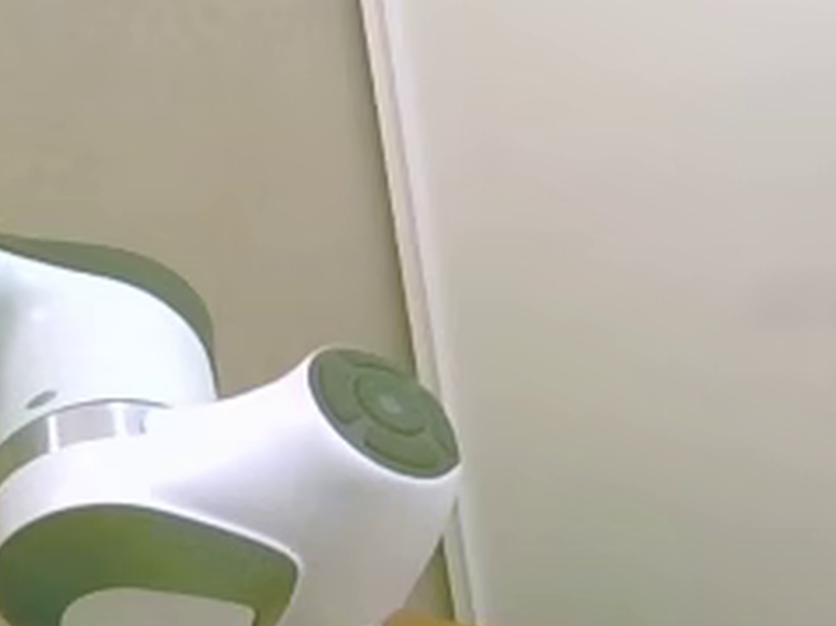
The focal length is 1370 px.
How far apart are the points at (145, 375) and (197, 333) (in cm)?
5.5
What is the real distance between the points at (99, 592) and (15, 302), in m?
0.134
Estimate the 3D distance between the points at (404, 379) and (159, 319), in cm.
10.4
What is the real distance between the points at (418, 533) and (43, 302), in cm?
17.6
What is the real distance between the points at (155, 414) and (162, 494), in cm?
3.7
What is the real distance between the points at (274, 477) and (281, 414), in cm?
2.4
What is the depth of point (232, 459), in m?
0.505
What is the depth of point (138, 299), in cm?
56.3
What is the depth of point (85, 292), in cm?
55.4
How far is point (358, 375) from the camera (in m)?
0.536
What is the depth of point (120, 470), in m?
0.493
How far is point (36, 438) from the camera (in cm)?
50.7
